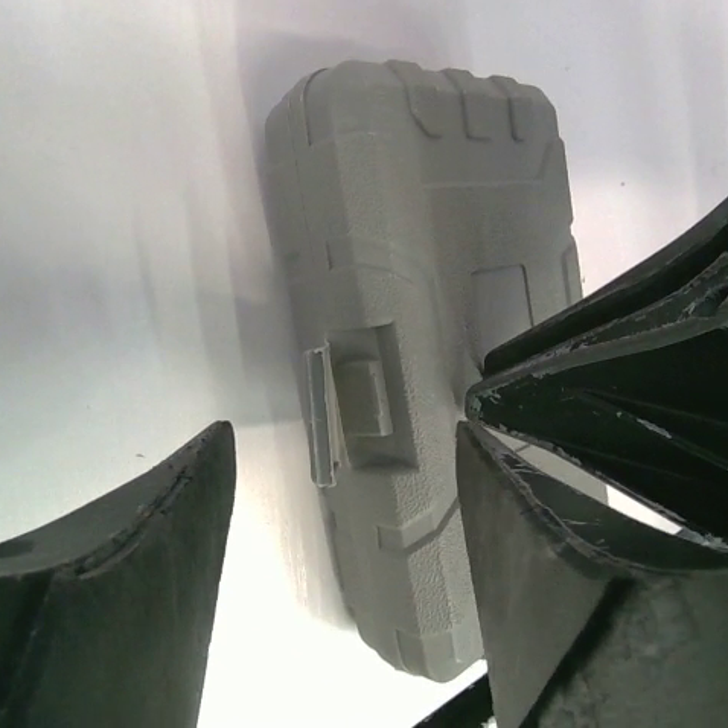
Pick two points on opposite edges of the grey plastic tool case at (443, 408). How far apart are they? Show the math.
Real size ≈ 18.9 cm
Edges: (402, 62), (474, 661)
Size in pixels = √((474 - 402)² + (661 - 62)²) = 603 px
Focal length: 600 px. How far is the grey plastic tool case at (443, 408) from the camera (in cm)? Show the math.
Distance = focal length × real size / size in pixels = 600 × 18.9 / 603 = 18.8 cm
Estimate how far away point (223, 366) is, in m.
0.186
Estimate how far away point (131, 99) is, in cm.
17.0
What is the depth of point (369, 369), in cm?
17.0
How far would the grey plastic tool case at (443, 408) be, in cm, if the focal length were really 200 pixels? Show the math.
Distance = focal length × real size / size in pixels = 200 × 18.9 / 603 = 6.3 cm
